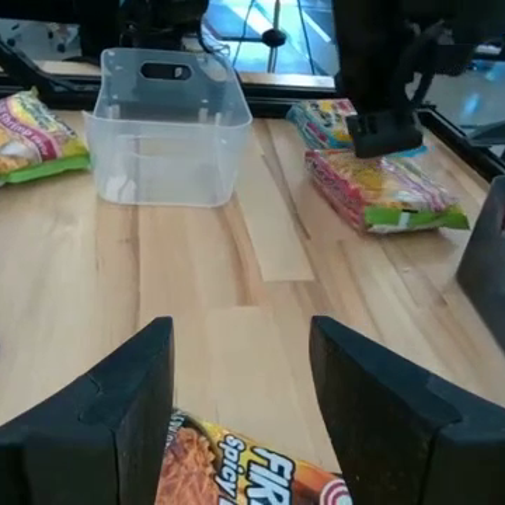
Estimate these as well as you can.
Looking at the wrist camera feed, what's the up/down separation between the black Fire Noodle packet at pixel [241, 470] and the gripper's pointing line?
A) down: 10.1 cm B) up: 10.1 cm
A
I need the approach-axis distance from the fingertips to the black Fire Noodle packet at pixel [241, 470].
A) 47.7 cm B) 23.4 cm C) 5.6 cm D) 11.4 cm
C
